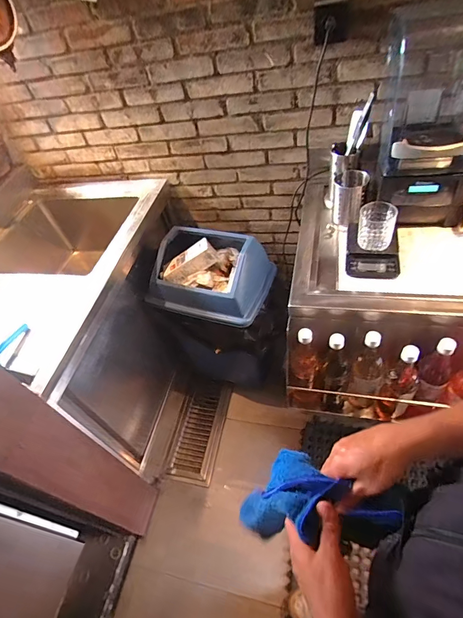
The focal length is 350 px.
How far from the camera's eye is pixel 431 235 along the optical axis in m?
0.964

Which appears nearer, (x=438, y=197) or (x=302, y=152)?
(x=438, y=197)

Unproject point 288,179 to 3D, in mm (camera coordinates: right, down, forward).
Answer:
(213, -482, 1307)

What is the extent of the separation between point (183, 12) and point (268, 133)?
1.370 feet

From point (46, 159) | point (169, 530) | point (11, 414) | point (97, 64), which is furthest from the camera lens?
point (46, 159)

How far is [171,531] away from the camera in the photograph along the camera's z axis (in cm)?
136.6

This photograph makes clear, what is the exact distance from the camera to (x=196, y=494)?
145.9cm

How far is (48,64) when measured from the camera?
120.1 centimetres

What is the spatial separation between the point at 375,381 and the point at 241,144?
0.930m

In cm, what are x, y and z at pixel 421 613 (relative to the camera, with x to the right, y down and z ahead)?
(17.1, 27.3, 31.5)

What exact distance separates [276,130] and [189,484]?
1.424 metres

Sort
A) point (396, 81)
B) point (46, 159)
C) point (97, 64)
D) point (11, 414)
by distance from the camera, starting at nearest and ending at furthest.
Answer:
point (11, 414) → point (396, 81) → point (97, 64) → point (46, 159)

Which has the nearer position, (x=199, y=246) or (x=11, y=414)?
(x=11, y=414)

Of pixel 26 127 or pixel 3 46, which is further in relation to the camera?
pixel 26 127

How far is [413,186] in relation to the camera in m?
0.911

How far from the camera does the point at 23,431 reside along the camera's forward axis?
0.796 meters

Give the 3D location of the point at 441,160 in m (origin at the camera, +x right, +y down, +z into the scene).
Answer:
(0.505, -0.356, 0.845)

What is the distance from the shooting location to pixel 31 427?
2.676ft

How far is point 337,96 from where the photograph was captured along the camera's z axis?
3.568 feet

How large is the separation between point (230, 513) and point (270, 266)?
0.998 m

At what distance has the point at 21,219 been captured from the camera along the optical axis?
1.481m

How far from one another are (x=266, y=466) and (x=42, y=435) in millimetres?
964

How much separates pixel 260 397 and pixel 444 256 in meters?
1.048
